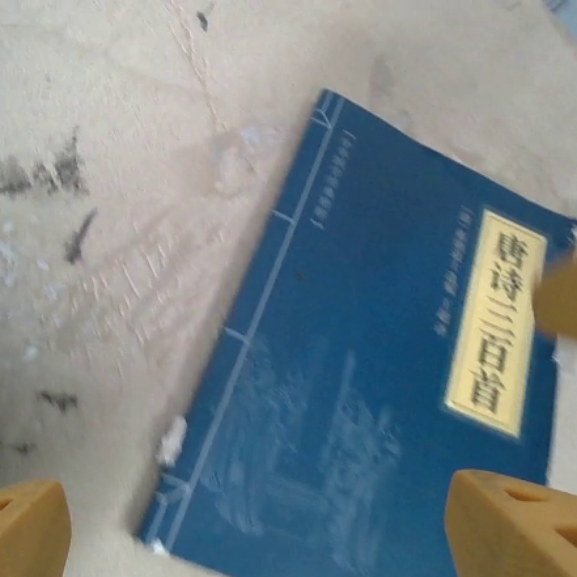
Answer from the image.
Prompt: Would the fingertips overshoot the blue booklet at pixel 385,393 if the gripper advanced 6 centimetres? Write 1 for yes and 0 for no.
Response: 0

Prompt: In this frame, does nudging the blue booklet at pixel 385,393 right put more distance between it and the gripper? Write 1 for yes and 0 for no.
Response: 1

